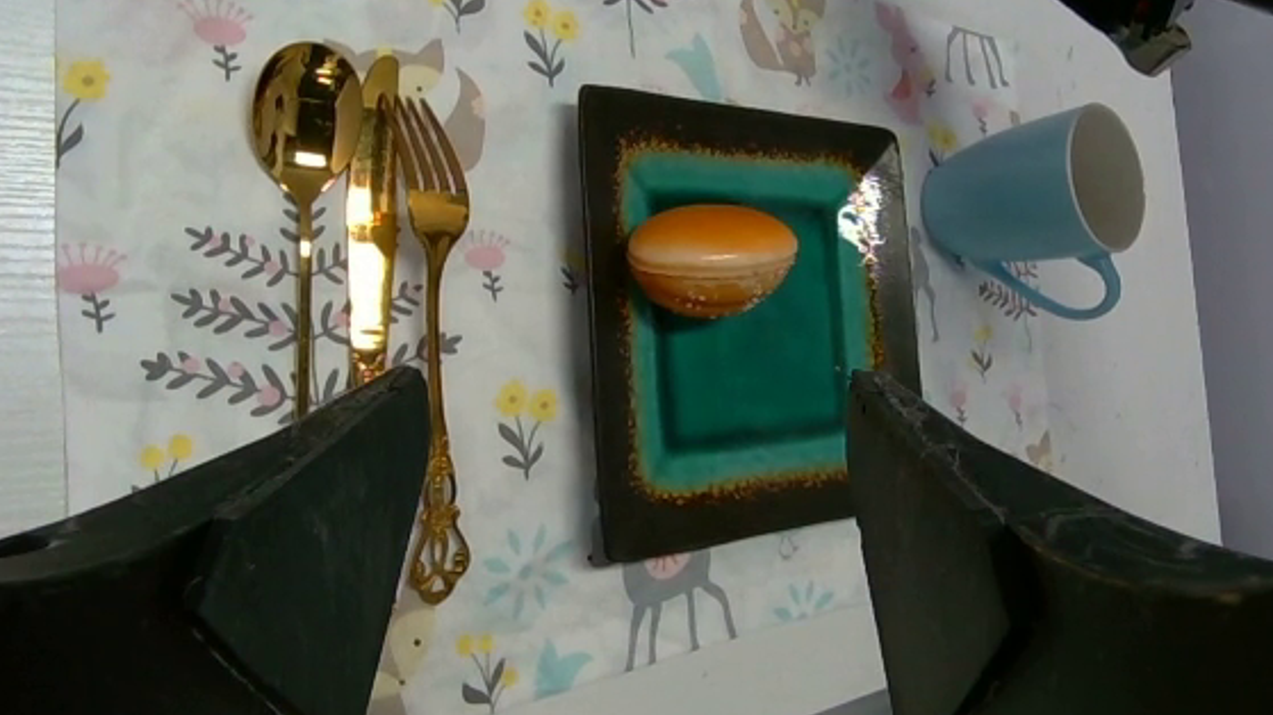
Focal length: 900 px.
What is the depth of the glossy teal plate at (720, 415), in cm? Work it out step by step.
True size ≈ 20.5 cm
Opposite edges: (741, 109), (763, 532)
Apparent size = sqrt((763 - 741)^2 + (532 - 109)^2) = 424 px
Distance from the camera = focal length * true size / apparent size = 900 * 20.5 / 424 = 43.5 cm
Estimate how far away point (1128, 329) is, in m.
0.684
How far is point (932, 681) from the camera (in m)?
0.103
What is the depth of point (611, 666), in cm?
39.0
